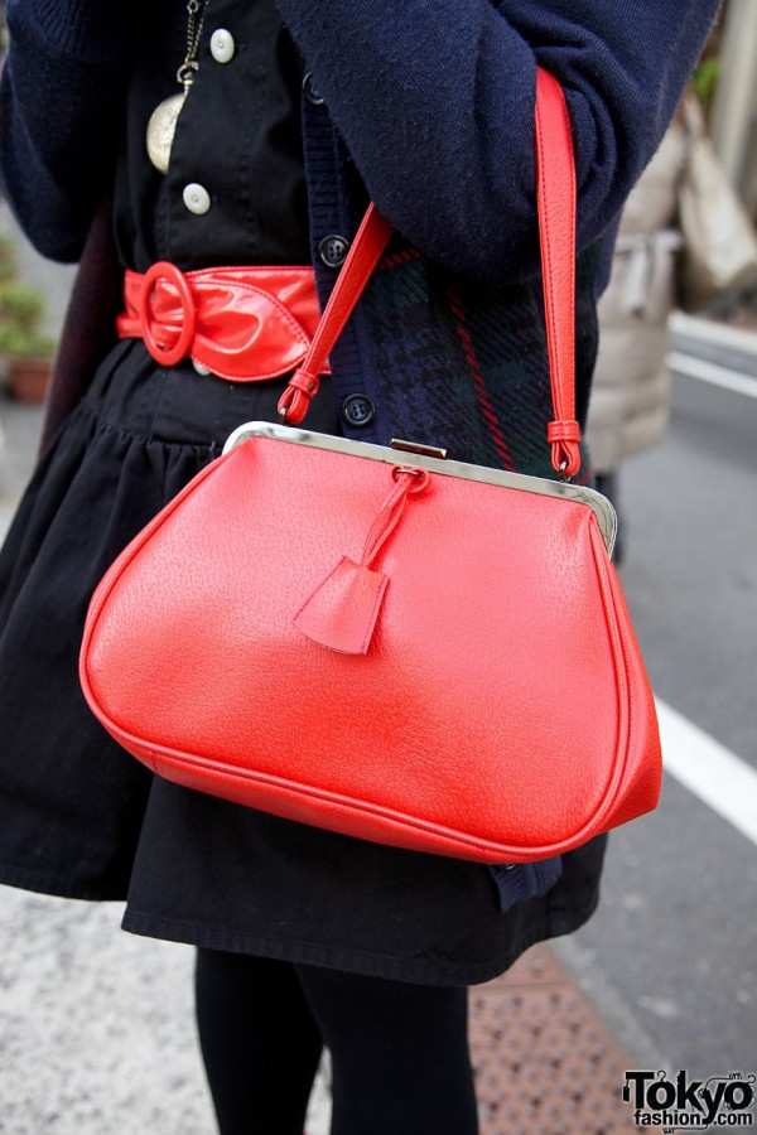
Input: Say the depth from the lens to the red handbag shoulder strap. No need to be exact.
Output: 88 centimetres.
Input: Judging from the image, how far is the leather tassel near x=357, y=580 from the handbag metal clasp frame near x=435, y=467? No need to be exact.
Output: 8 centimetres.
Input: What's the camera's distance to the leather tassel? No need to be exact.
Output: 86 centimetres.
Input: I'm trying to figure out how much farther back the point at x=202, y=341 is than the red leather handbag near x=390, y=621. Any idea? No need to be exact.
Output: 14 centimetres.
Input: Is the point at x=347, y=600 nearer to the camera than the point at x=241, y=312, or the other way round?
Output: The point at x=347, y=600.
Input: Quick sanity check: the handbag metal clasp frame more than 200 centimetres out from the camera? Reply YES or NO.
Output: NO.
